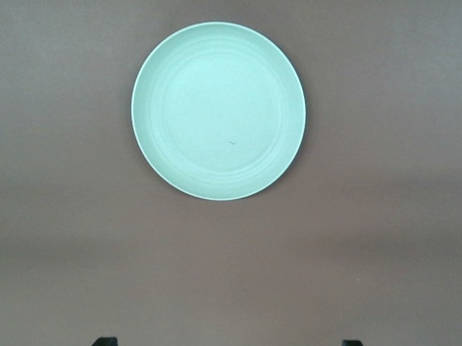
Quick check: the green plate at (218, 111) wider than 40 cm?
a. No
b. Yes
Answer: a
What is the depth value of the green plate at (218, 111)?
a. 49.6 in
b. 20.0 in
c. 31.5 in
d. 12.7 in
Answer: b
